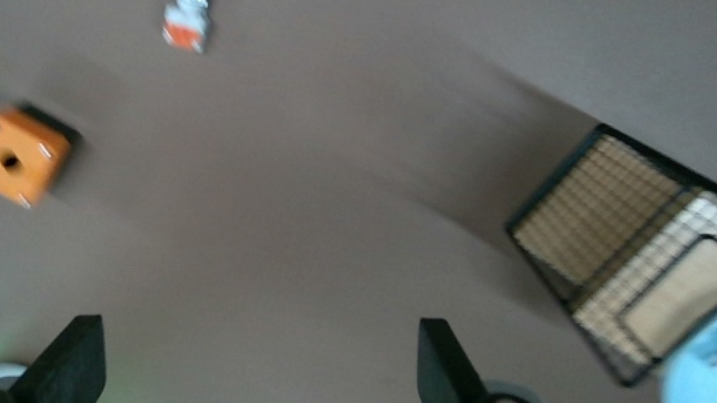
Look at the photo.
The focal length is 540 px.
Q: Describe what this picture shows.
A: A slightly blurry view from above a plain grey-brown surface shows two dark gripper fingers at the bottom, an orange block-like object with a dark hole on the left, a small white and orange item at the top, and a black wire basket with something light blue near it on the right.
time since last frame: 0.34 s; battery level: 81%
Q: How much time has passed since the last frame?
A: 0.34 s
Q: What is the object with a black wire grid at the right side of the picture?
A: It is a black wire basket.
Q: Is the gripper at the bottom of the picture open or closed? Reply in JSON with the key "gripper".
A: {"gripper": "open"}
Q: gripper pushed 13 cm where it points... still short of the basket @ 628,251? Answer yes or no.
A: Yes
